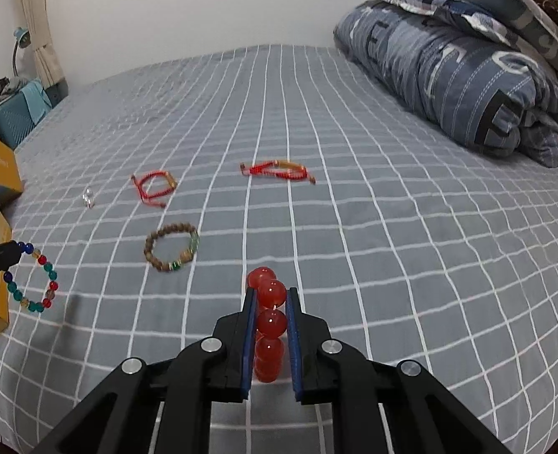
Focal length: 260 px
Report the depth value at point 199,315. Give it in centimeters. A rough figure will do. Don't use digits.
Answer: Twenty centimetres.
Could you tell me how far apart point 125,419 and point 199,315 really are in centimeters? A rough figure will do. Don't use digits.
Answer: Sixteen centimetres.
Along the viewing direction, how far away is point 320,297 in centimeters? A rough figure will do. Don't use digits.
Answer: Twenty-one centimetres.
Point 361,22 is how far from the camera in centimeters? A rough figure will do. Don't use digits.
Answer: Sixty-three centimetres.
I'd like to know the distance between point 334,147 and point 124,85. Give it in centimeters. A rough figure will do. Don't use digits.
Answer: Ninety-six centimetres.
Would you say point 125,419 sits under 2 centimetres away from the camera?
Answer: No.
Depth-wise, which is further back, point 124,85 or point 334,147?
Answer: Point 124,85.
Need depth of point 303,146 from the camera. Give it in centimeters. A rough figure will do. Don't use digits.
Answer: Thirty-nine centimetres.
